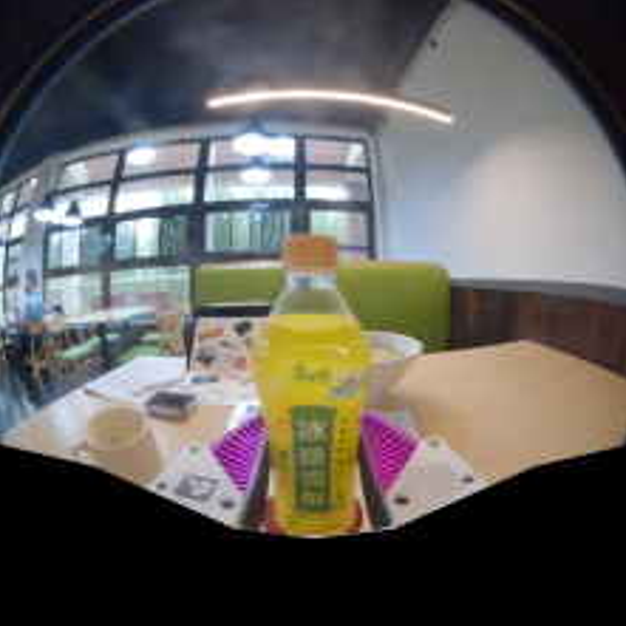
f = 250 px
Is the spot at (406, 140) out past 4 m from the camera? No
